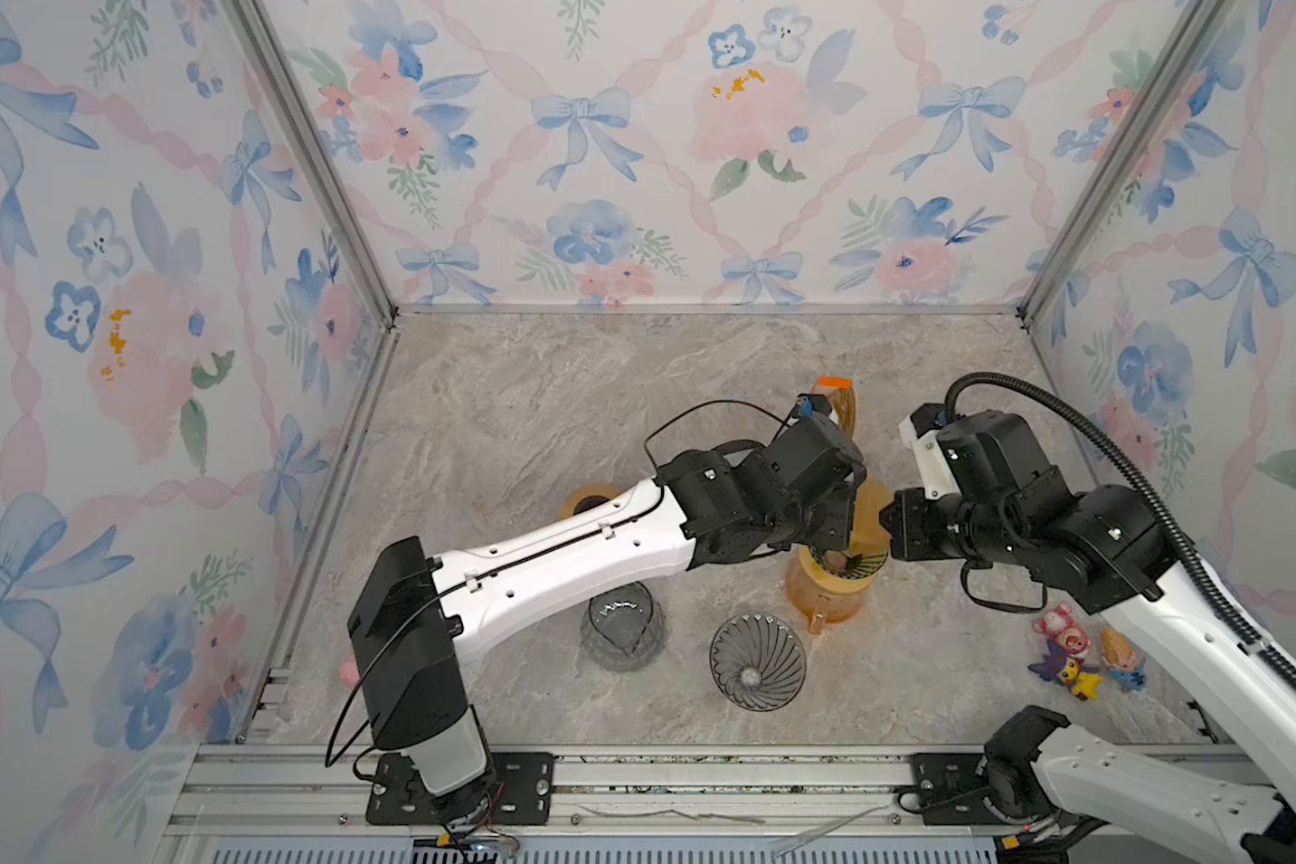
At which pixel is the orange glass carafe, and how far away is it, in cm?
(821, 597), 83.4 cm
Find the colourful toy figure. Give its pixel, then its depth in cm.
(1063, 663), 82.3 cm
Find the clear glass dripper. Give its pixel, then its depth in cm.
(761, 664), 82.3 cm
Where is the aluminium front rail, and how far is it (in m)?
(596, 817), 0.743 m
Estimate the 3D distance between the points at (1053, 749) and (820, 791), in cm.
26.1
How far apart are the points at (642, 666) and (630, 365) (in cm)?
50.8
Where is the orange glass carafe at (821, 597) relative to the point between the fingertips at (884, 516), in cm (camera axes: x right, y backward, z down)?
-4.6, -10.1, 12.1
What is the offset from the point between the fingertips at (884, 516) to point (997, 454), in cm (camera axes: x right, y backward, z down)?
2.0, 21.0, -9.0
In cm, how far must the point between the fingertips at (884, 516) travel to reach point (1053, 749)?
25.6
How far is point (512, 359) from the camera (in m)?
1.177
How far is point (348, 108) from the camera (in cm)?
98.2
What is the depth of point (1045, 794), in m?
0.640
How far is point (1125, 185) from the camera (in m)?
1.043
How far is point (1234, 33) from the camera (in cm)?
84.9
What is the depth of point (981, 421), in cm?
56.1
